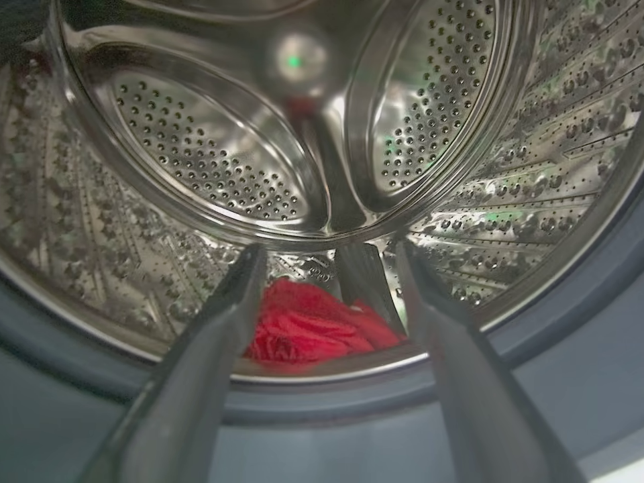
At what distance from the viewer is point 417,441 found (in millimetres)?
182

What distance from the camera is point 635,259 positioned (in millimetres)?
146

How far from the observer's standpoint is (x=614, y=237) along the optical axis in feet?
0.518

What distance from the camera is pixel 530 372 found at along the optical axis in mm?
172

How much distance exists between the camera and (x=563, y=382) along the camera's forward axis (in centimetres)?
15.8

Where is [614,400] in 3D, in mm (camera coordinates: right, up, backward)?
(130, -71, -137)

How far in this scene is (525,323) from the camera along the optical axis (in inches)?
7.28

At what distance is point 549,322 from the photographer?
6.93 inches

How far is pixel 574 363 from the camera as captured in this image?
0.159m

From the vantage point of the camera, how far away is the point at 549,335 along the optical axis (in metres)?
0.174
